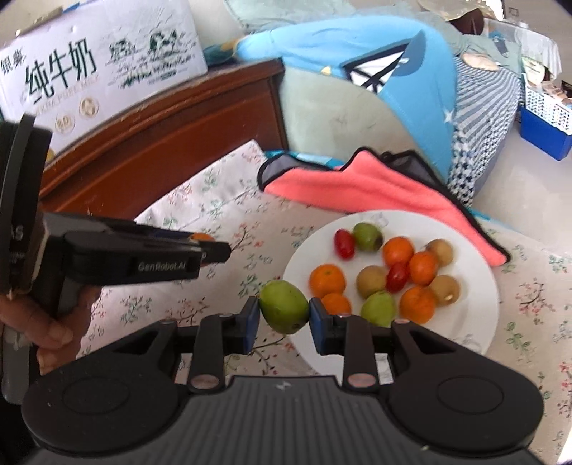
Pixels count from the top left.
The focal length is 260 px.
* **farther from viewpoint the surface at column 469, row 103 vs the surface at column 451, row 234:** the surface at column 469, row 103
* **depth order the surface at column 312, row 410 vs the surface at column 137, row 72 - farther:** the surface at column 137, row 72
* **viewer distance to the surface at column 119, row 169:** 0.319 m
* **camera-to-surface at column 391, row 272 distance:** 0.218 m
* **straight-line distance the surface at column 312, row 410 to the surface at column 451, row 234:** 0.264 m
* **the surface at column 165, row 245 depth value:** 0.142 m
